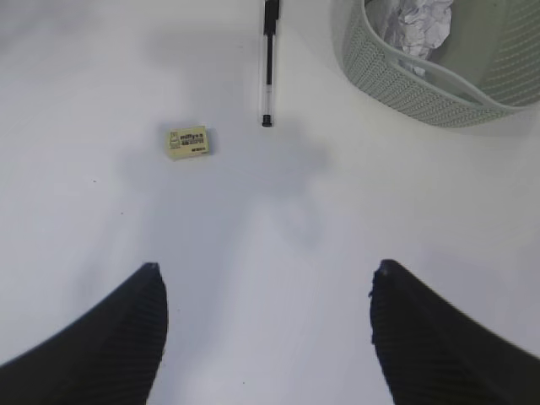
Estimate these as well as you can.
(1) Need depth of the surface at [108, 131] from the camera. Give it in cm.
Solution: 33.5 cm
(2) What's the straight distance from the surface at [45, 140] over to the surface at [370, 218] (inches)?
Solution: 10.6 in
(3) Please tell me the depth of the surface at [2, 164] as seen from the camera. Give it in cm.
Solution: 32.1 cm
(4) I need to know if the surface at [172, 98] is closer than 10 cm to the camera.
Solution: no
